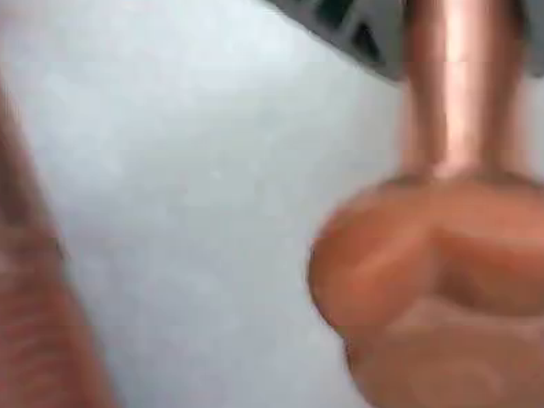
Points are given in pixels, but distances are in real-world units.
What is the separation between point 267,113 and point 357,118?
19 millimetres

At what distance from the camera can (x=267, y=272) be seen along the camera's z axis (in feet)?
0.494

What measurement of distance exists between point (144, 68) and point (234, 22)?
0.080 feet

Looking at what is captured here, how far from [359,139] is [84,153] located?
7.0 centimetres

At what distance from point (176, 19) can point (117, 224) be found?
63mm

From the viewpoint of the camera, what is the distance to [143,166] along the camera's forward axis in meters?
0.146

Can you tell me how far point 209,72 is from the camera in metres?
0.123

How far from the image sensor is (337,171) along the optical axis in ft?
0.408

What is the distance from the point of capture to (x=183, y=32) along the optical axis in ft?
0.392

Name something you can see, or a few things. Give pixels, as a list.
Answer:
- bolt [463, 304]

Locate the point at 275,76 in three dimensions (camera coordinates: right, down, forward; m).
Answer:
(0.001, -0.024, 0.117)

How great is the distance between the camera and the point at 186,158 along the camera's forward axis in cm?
13.9

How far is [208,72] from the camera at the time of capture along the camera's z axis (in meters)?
0.123

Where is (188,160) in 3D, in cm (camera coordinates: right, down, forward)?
(-1.8, -1.0, 13.9)

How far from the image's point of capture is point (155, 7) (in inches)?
4.69
